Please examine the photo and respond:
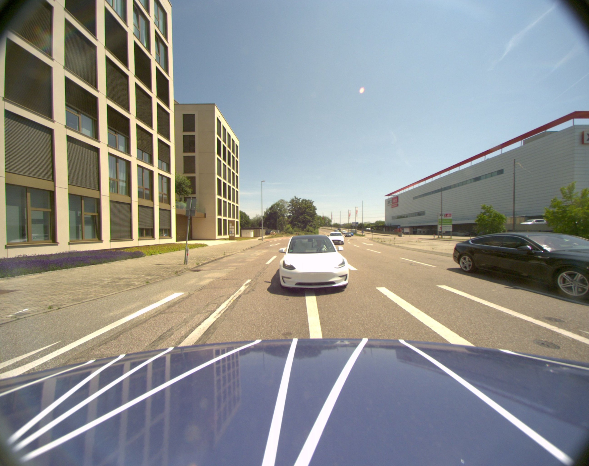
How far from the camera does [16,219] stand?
34.9 ft

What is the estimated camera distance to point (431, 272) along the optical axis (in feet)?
26.0

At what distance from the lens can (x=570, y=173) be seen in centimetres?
5090

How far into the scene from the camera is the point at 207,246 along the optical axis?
22.0 m

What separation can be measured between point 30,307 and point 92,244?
37.8 feet

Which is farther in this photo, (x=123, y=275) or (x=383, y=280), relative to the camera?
(x=123, y=275)

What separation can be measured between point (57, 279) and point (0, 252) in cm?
534

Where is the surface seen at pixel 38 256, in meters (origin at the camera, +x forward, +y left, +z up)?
(11.08, 13.79, -1.11)

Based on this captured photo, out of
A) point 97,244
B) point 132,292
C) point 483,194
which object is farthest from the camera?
point 483,194

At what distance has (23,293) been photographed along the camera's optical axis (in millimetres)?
6060

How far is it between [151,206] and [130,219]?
2795 mm

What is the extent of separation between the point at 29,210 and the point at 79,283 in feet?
26.2

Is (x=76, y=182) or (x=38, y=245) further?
(x=76, y=182)

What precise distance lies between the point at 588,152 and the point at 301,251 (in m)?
85.2

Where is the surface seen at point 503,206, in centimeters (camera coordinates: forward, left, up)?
(6819, -6857, 943)

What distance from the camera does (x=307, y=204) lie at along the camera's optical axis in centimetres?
7703

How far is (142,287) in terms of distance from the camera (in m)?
7.12

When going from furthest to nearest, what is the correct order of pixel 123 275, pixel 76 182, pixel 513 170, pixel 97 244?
pixel 513 170
pixel 97 244
pixel 76 182
pixel 123 275

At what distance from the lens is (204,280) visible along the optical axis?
7.84 meters

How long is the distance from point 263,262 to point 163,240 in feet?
50.4

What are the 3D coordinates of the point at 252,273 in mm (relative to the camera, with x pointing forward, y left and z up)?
(8790, 1831, -1601)

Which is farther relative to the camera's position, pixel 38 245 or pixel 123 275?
pixel 38 245

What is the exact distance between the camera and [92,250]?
13979 mm
